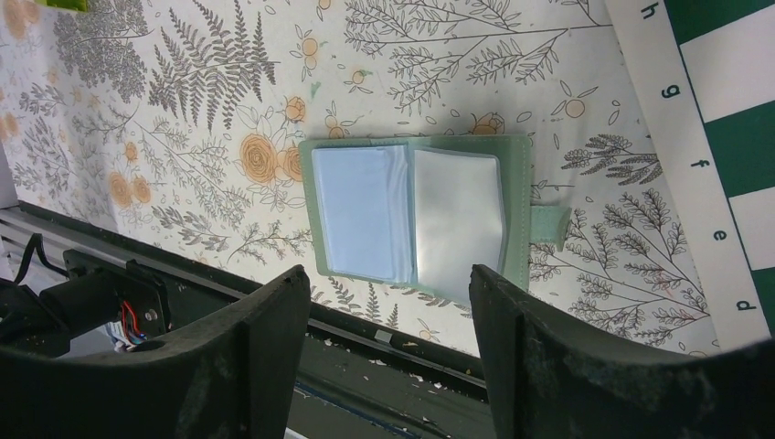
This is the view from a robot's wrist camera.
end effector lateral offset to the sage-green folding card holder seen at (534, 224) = Right: 3.3 in.
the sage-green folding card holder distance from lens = 9.0 in.
